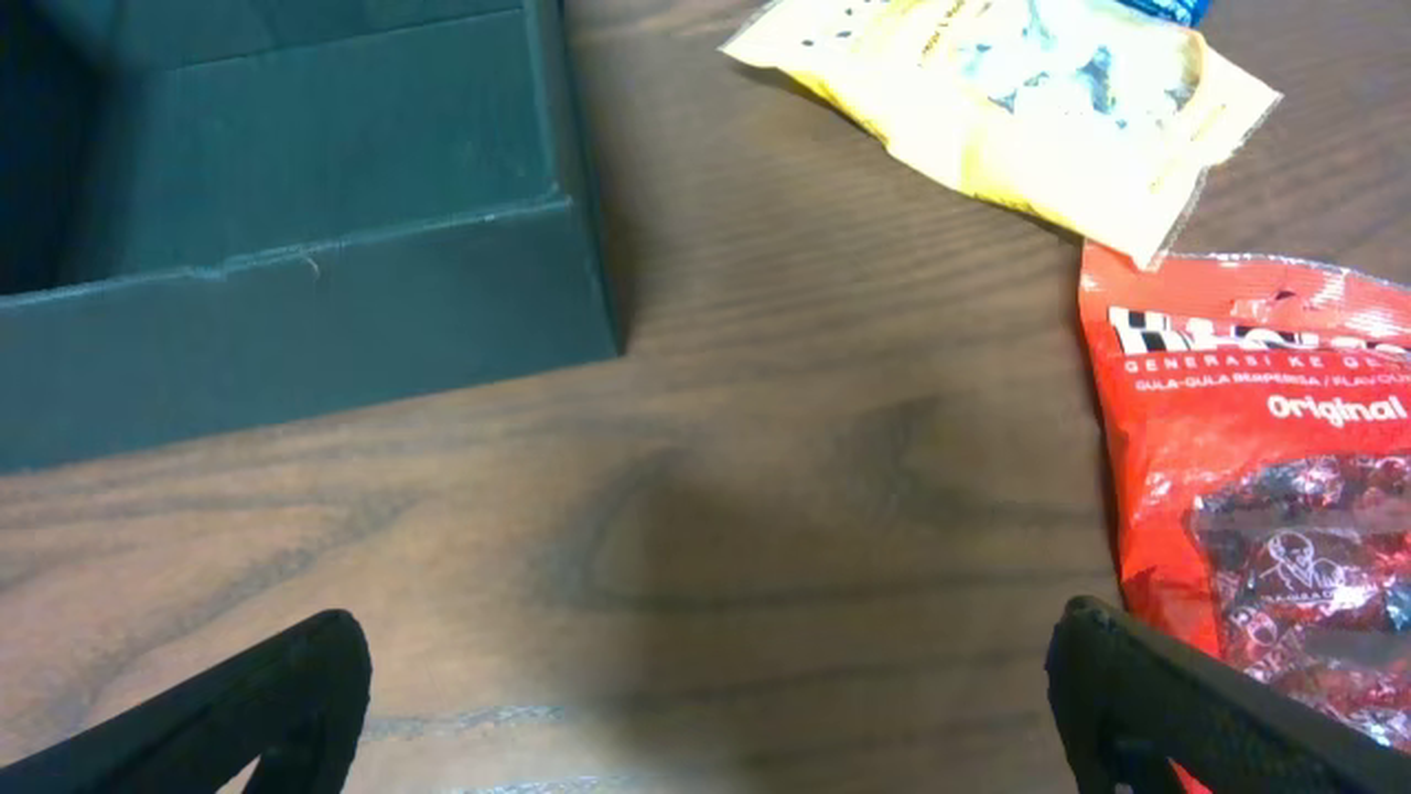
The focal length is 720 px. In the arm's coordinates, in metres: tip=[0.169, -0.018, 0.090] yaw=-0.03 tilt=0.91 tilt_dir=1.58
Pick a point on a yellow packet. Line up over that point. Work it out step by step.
Yellow packet: pixel (1065, 106)
Spot straight below the gripper: (719, 708)
Offset right in the image ≈ 0.116 m
Offset up in the image ≈ 0.181 m
Image right, in the arm's axes = (cos(yaw), sin(yaw)) = (cos(-0.03), sin(-0.03)) = (1.000, -0.030)
Image up, in the arm's axes = (-sin(yaw), cos(yaw)) = (0.030, 1.000)
Move = offset right × image right + offset up × image up = 0.116 × (1.000, -0.030) + 0.181 × (0.030, 1.000) = (0.121, 0.178) m
Goal = tip + move = (0.169, -0.018) + (0.121, 0.178) = (0.290, 0.160) m
Length of the move = √(0.121² + 0.178²) = 0.215 m
Lined up to begin with (within 0.02 m)? 0.215 ≥ 0.02, so no
